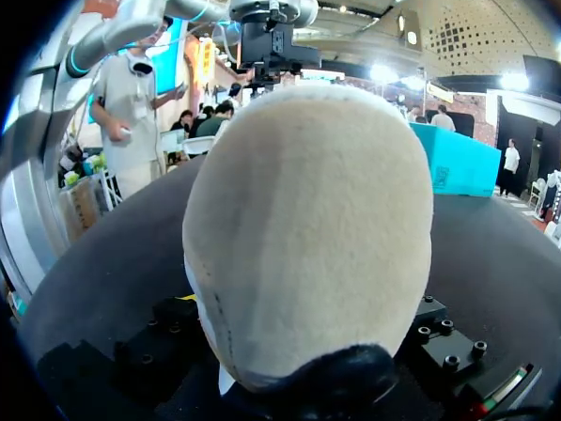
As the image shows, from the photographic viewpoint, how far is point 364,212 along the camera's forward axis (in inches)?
1.72

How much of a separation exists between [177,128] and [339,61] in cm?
426.4

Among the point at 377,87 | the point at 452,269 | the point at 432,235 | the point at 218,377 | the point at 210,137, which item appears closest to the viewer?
the point at 218,377

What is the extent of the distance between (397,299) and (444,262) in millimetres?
171

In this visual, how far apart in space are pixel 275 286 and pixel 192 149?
1899 mm

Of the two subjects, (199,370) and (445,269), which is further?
(445,269)

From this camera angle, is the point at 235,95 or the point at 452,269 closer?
the point at 452,269

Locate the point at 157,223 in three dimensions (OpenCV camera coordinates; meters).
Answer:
(-0.178, 0.016, 0.246)

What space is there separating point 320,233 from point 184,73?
5.025 m

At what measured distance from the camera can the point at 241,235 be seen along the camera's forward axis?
0.155 ft

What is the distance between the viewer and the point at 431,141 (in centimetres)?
28.2

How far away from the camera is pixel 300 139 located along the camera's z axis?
0.149 feet

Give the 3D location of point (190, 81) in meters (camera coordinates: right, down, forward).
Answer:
(-2.157, -2.962, 3.509)

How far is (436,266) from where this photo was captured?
143 mm

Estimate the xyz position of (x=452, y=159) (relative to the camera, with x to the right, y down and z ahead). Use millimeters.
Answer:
(348, -111, 282)

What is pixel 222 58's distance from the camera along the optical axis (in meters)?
4.118

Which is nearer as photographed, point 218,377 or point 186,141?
point 218,377

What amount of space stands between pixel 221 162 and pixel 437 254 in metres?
0.219

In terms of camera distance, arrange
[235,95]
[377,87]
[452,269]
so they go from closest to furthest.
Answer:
[452,269]
[235,95]
[377,87]

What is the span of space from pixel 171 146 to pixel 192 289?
2.739m

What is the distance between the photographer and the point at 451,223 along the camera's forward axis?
21.2cm

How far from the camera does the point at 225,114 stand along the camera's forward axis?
76.72 inches

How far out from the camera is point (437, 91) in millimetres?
3294
